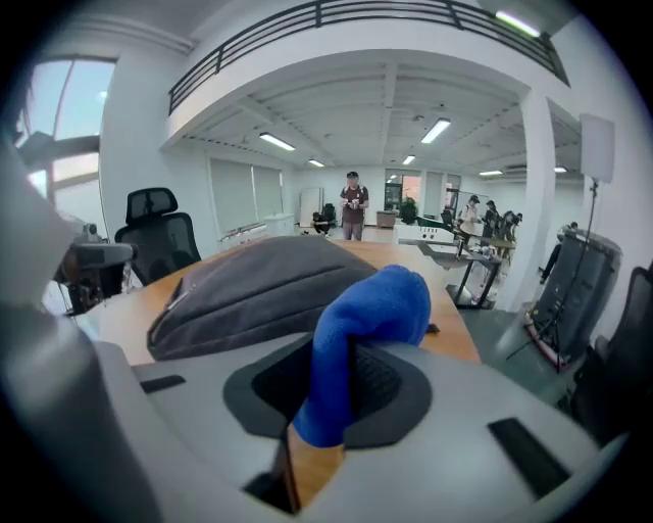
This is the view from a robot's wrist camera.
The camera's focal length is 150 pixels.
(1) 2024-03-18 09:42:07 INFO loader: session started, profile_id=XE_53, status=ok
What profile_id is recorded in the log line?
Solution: The recorded profile_id is XE_53.
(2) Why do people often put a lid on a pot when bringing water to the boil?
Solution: A lid traps heat and steam, so the water boils sooner.
(3) Depth reading at the backpack @ (255, 281)? No need to be exact.
Solution: ~21 cm.
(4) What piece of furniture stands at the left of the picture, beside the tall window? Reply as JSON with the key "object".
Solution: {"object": "black office chair"}
(5) Which is the more distant of the spot at pixel (368, 218) and the cloth @ (366, 316)?
Solution: The spot at pixel (368, 218).
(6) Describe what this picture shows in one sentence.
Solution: A gripper holds a blue cloth near a dark grey bag on a wooden table, in a bright white room with several people in the background.
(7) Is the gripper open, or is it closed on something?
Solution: The gripper is closed on a piece of blue fabric.
(8) Under 30 cm from the camera, the spot at pixel (260, 335)? Answer yes or no.
Solution: Yes.
